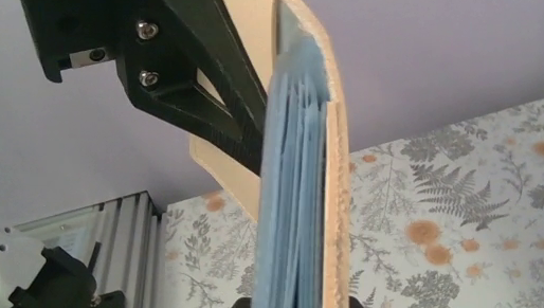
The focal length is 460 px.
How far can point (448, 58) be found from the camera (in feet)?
2.307

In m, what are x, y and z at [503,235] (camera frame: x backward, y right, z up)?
(-0.513, 0.270, -0.095)

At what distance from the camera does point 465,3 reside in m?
0.660

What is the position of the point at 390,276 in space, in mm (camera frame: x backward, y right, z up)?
(-502, 133, -138)

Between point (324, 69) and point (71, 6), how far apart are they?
0.109 meters

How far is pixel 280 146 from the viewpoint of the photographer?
79mm

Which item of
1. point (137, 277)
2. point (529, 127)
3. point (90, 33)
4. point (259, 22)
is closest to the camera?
point (259, 22)

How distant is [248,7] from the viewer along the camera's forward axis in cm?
12.1

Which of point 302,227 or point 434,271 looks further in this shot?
point 434,271

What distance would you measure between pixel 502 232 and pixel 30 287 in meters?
0.493

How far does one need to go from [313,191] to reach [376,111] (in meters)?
0.687

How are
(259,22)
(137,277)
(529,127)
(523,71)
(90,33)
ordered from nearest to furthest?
(259,22)
(90,33)
(137,277)
(529,127)
(523,71)

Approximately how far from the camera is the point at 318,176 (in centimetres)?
7.2

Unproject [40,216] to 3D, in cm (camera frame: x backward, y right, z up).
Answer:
(-74.7, -37.2, -10.1)

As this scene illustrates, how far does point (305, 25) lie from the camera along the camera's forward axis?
94mm

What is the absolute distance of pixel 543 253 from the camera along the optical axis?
1.569 feet

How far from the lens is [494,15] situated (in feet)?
2.218

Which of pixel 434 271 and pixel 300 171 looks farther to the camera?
pixel 434 271

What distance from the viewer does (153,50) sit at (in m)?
0.157

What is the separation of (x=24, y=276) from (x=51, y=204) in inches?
14.86

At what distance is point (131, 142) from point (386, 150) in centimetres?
39.2

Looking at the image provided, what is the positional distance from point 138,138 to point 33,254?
1.028ft
